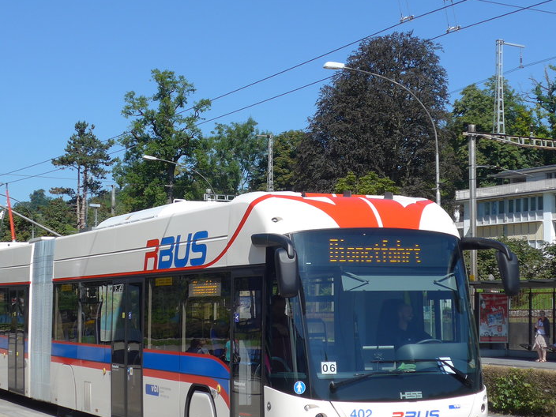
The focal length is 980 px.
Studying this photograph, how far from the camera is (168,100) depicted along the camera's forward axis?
64.5 metres

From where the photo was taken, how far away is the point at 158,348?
1282 cm

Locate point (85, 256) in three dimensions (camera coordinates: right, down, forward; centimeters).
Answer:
(-308, 76, 1573)

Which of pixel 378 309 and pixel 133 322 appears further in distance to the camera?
pixel 133 322

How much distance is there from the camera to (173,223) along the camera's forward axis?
1290cm

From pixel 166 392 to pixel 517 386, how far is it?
7.63 meters

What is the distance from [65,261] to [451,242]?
7949 millimetres

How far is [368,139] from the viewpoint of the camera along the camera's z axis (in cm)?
5802

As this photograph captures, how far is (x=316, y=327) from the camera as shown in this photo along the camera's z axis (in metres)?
9.75

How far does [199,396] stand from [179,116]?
54126mm

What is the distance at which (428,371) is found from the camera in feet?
32.9

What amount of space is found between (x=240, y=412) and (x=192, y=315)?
5.69ft

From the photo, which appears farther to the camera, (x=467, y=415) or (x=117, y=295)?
(x=117, y=295)

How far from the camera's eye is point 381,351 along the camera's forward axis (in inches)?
389

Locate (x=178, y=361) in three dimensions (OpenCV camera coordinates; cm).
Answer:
(-124, 190, 1220)

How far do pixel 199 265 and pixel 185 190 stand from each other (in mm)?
58232

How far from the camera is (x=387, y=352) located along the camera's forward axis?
9899 millimetres

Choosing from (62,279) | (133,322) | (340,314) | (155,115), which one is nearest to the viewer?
(340,314)

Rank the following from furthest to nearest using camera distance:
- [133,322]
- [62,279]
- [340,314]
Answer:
[62,279] → [133,322] → [340,314]

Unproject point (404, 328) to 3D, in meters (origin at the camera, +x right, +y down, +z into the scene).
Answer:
(1.30, 1.22, 10.06)

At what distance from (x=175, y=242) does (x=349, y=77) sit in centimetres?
4759

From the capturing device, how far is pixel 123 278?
46.3ft

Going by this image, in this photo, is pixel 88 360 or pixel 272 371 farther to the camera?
pixel 88 360
